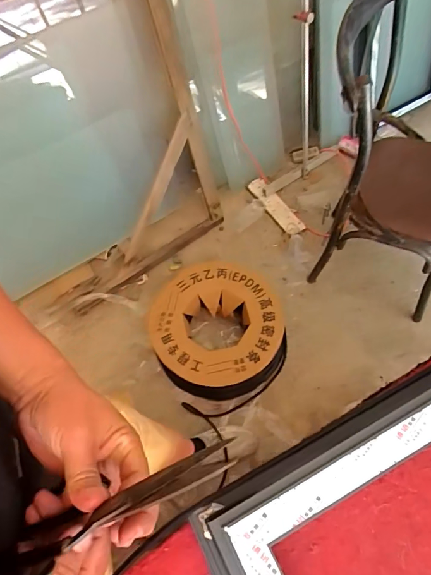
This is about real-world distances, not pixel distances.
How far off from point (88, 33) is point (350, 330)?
130.3 centimetres

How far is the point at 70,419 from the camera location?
32.4 cm

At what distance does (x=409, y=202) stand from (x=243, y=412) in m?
0.863

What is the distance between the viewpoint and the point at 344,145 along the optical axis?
1.803 m

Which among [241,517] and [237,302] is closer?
[241,517]

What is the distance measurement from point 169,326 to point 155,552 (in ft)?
2.965

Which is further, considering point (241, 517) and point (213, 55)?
point (213, 55)

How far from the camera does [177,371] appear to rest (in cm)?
129.0

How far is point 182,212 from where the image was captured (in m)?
1.698

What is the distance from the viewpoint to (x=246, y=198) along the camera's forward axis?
172.0 cm

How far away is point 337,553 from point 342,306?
3.740ft

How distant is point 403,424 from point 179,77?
4.407 feet

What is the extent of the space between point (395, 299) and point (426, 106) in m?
1.154

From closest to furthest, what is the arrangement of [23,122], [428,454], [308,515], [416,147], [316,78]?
1. [308,515]
2. [428,454]
3. [416,147]
4. [23,122]
5. [316,78]

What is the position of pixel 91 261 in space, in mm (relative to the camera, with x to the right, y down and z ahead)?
(-510, -105, 1614)

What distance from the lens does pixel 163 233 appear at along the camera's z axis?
5.510 ft

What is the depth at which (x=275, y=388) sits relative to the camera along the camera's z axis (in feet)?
4.481

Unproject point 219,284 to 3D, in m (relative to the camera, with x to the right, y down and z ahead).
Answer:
(0.015, -0.012, 1.400)

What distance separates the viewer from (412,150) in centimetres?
126.5

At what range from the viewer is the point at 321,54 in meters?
1.637

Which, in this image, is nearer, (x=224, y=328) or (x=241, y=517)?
(x=241, y=517)

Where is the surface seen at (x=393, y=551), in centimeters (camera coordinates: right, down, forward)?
(20.1, 29.9, 44.4)

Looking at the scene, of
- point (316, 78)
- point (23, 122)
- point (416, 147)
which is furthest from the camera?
point (316, 78)
